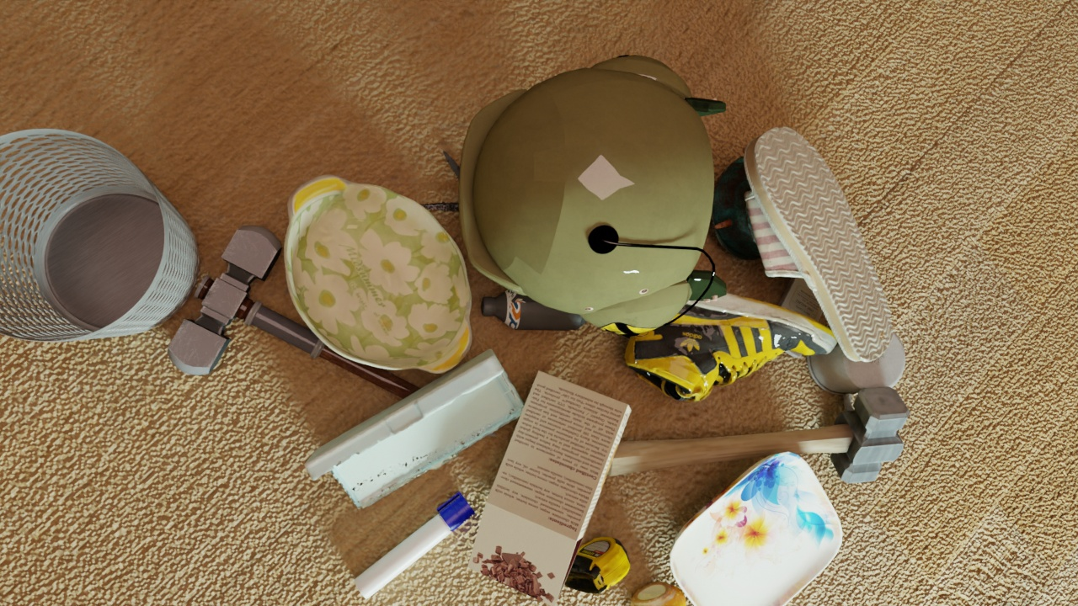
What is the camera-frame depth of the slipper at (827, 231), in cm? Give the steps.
Opposite edges: (763, 133), (865, 363)
Real size across the line of sight: about 26.1 cm
Apparent size = sqrt((865 - 763)^2 + (363 - 133)^2) = 252 px
Focal length: about 770 px
Distance = focal length * real size / apparent size = 770 * 26.1 / 252 = 79.8 cm
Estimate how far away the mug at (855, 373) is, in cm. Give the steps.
Opposite edges: (811, 377), (905, 355)
Real size across the line of sight: about 10.9 cm
Apparent size = sqrt((905 - 811)^2 + (377 - 355)^2) = 97 px
Distance = focal length * real size / apparent size = 770 * 10.9 / 97 = 86.5 cm
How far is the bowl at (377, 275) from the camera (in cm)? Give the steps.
Opposite edges: (378, 186), (378, 368)
Real size across the line of sight: about 17.5 cm
Apparent size = 368 - 186 = 182 px
Distance = focal length * real size / apparent size = 770 * 17.5 / 182 = 74.0 cm
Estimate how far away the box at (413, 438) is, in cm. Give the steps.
Opposite edges: (312, 478), (503, 367)
Real size across the line of sight: about 21.1 cm
Apparent size = sqrt((503 - 312)^2 + (478 - 367)^2) = 221 px
Distance = focal length * real size / apparent size = 770 * 21.1 / 221 = 73.5 cm
